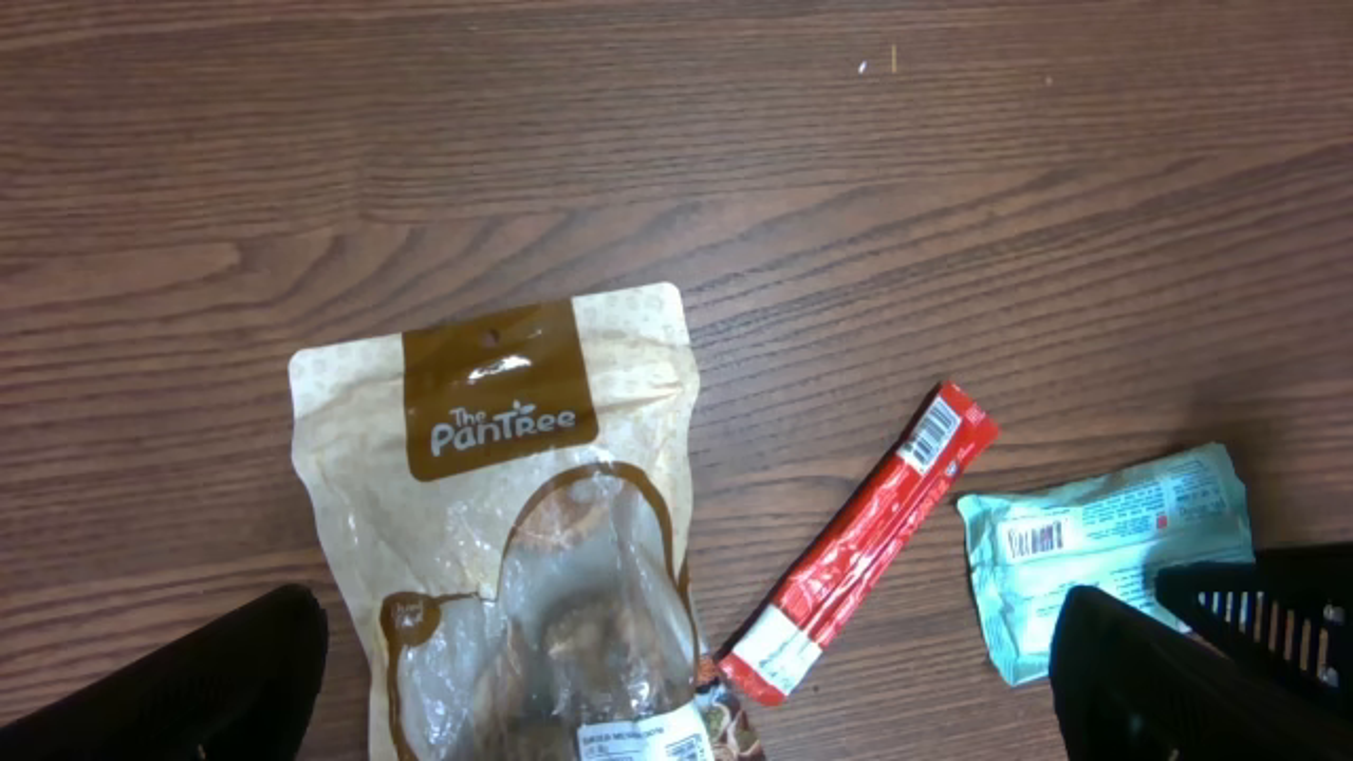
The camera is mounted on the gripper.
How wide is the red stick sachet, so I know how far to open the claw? about 1.2 in
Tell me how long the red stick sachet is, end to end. about 6.2 in
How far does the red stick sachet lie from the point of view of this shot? about 11.2 in
